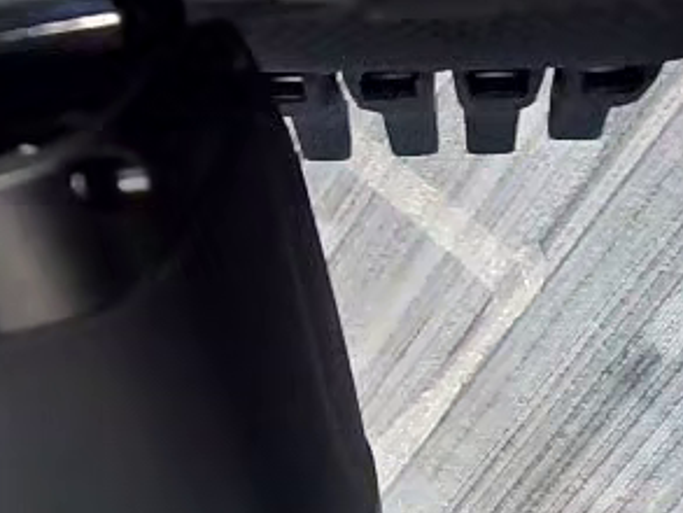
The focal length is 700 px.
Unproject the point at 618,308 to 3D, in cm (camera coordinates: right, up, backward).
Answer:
(22.0, -4.2, -53.7)

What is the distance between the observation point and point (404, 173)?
2.129 feet

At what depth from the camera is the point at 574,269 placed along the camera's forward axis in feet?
1.828

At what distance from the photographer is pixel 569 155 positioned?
0.567m

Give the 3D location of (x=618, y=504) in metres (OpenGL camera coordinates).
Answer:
(0.216, -0.194, -0.529)

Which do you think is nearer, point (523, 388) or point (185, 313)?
point (185, 313)

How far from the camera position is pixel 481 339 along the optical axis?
1.953ft

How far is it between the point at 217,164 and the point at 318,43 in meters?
0.017

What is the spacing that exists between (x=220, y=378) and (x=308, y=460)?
0.011 metres

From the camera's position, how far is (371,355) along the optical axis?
651 millimetres

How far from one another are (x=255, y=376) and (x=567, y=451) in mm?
556

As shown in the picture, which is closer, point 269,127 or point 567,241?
point 269,127

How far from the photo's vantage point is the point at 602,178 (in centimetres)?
55.1

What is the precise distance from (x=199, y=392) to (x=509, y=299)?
0.559m

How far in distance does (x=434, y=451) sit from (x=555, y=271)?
190mm

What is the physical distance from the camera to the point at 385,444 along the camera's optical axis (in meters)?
0.637

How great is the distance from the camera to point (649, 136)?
53.4 cm

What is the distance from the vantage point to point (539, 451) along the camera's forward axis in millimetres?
563

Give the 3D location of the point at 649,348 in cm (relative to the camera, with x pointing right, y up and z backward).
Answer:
(23.9, -7.2, -52.4)

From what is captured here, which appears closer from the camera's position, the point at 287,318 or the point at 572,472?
the point at 287,318

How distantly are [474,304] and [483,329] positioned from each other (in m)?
0.024
